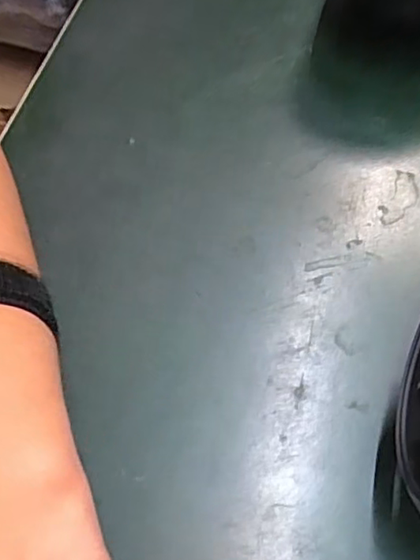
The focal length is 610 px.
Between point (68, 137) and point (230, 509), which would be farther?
point (68, 137)

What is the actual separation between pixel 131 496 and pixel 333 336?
111mm

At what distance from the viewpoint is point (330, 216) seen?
307 mm

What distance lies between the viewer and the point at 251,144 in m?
0.34

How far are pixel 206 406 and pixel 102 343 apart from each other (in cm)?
5.6

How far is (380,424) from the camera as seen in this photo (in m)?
0.25

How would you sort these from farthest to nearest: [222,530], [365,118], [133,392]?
[365,118]
[133,392]
[222,530]

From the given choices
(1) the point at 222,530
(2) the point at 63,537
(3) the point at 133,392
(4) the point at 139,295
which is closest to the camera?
(2) the point at 63,537

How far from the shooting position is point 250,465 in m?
0.24

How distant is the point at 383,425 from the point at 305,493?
0.04 metres

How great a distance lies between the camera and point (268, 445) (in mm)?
248

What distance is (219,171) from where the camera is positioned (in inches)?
13.03

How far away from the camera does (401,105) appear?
13.62 inches

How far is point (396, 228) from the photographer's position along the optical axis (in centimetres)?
30.6

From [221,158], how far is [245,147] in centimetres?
1.5

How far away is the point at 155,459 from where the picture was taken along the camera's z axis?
24.6 cm

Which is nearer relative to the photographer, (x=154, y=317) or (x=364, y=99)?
(x=154, y=317)

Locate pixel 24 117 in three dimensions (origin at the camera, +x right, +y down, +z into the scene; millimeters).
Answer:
(-103, -90, 353)

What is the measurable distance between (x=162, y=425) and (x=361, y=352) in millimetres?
94

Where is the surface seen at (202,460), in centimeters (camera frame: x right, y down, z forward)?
(-0.3, 7.4, 24.6)

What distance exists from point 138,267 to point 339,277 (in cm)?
9.8

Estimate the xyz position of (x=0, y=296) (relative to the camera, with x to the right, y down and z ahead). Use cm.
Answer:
(-6.8, 0.6, 20.6)
